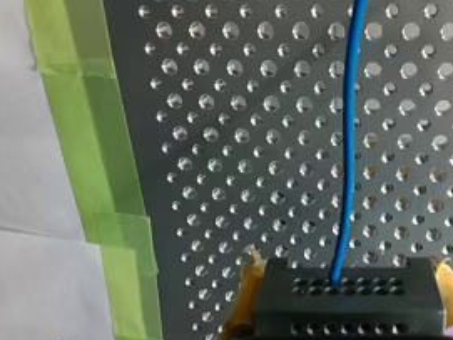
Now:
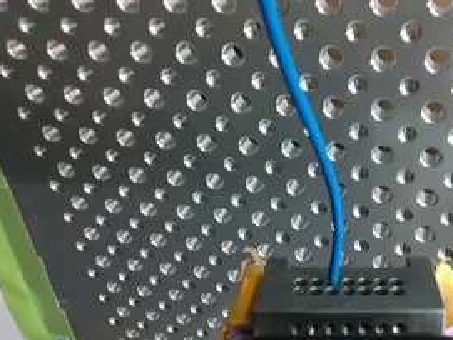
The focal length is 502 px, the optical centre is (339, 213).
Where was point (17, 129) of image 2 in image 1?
[184, 313]
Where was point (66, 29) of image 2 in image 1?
[237, 262]
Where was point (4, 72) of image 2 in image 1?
[186, 281]
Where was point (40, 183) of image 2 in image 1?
out of view
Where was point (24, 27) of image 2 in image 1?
[209, 259]
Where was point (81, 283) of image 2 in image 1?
out of view
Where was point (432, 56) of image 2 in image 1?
out of view
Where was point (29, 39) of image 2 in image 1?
[211, 265]
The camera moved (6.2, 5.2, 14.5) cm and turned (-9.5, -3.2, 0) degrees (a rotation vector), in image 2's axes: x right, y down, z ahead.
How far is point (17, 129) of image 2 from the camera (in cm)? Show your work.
In image 1: (184, 313)
Lens distortion: small
With the camera's turn undone = (184, 313) rotated by (9.5, 3.2, 0) degrees = (217, 228)
Shift in x = 217 − 17 = 200 px
Pixels from centre = 217 − 339 = -122 px
Depth = (focal length × move right − pixels from centre × move ahead) ÷ shift = (502 × 6.2 − (-122) × 14.5) ÷ 200 = (3112.4 − (-1769)) ÷ 200 = 4881.4 ÷ 200 = 24.4 cm
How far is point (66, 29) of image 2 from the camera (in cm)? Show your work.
In image 1: (237, 262)
Lens distortion: small
With the camera's turn undone = (237, 262) rotated by (9.5, 3.2, 0) degrees = (266, 178)
Shift in x = 266 − 66 = 200 px
Pixels from centre = 266 − 339 = -73 px
Depth = (focal length × move right − pixels from centre × move ahead) ÷ shift = (502 × 6.2 − (-73) × 14.5) ÷ 200 = (3112.4 − (-1058.5)) ÷ 200 = 4170.9 ÷ 200 = 20.9 cm
